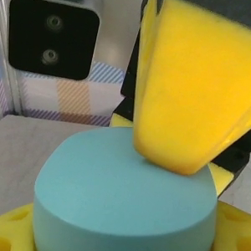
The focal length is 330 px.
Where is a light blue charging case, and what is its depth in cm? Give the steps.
Position in the image: (119, 211)
Opposite edges: (34, 212), (216, 212)
Span in pixels = 216 − 34 = 182 px
Actual span ≈ 3.6 cm
Distance = focal length × actual span / span in pixels = 330 × 3.6 / 182 = 6.5 cm
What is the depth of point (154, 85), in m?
0.073
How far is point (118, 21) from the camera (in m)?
0.163
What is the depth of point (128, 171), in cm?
7.3
